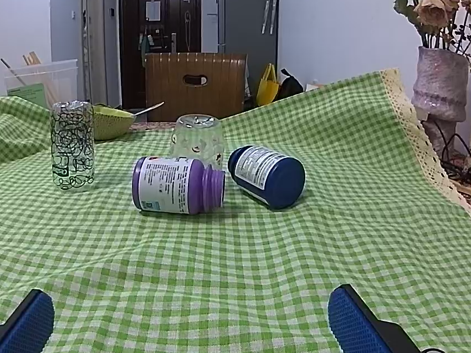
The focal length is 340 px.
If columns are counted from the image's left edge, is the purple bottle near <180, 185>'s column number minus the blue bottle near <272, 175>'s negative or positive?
negative

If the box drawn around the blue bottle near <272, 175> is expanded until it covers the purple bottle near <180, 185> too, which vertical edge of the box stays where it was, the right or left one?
right

